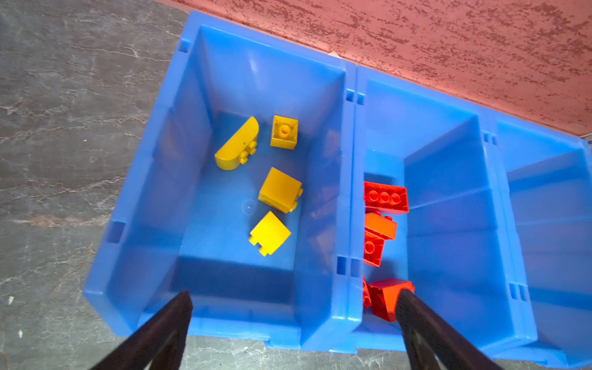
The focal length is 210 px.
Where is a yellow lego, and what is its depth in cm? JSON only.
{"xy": [239, 147], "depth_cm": 23.3}
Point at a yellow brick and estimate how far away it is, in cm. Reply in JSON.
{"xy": [280, 191], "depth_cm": 23.1}
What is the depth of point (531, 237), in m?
0.276
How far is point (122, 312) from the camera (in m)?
0.134
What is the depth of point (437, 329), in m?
0.070
